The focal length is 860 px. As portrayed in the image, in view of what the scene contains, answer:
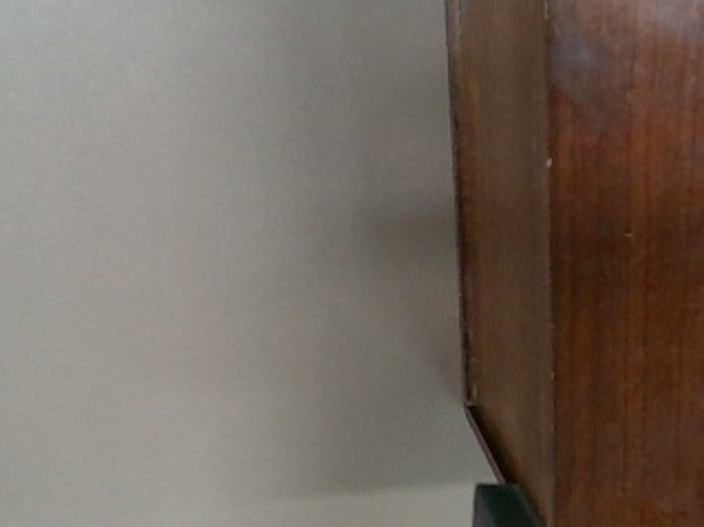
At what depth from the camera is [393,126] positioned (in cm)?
59.9

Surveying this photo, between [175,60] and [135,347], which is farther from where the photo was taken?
[135,347]

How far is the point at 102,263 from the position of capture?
1.997ft

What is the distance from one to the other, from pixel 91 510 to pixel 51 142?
0.29m

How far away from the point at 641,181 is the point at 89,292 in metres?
0.39

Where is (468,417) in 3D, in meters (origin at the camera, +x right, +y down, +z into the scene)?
(0.086, 0.115, 0.661)

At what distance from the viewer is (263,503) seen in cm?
67.8

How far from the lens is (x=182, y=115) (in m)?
0.58

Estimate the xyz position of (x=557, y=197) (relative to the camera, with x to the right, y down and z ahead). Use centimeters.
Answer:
(9.4, -3.1, 40.3)

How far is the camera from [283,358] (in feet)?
2.11

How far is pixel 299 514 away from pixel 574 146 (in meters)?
0.41

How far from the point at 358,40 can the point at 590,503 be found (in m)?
0.32

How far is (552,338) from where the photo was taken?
424 millimetres

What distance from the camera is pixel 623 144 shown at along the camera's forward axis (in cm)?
39.8

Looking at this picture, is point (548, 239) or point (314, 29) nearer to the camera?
point (548, 239)

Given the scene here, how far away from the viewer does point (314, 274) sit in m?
0.63

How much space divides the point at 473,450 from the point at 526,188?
0.30 metres

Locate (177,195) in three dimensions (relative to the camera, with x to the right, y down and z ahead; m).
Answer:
(-0.124, -0.049, 0.599)

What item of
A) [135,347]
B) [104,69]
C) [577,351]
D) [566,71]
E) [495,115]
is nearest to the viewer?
[566,71]

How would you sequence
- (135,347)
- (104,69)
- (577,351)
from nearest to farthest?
1. (577,351)
2. (104,69)
3. (135,347)

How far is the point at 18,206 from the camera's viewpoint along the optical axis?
1.937 ft

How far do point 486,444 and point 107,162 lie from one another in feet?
1.08

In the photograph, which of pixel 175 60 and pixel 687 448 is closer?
pixel 687 448
